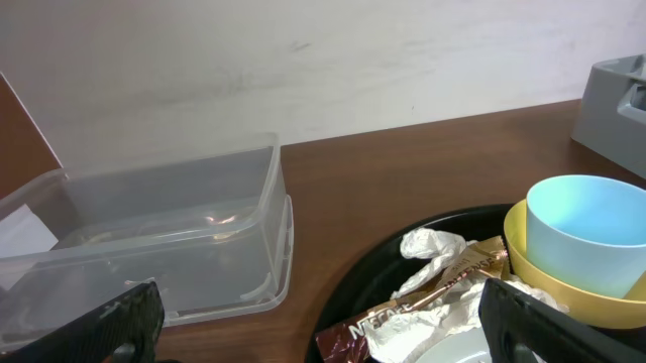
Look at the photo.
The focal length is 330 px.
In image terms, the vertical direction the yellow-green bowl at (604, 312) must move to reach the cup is up.
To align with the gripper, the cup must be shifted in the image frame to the left.
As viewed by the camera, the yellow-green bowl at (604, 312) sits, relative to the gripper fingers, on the right.
